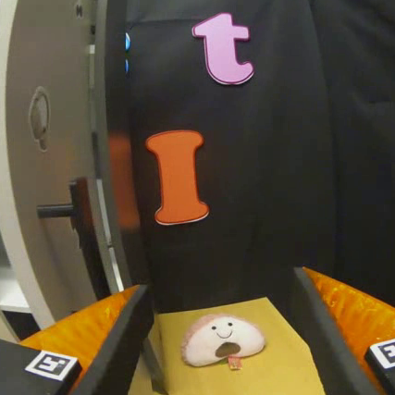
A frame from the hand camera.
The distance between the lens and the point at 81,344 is 9cm.
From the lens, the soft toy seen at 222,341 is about 57cm away.
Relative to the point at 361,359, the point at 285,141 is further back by 94cm.
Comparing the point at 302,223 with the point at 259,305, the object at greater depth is the point at 302,223.
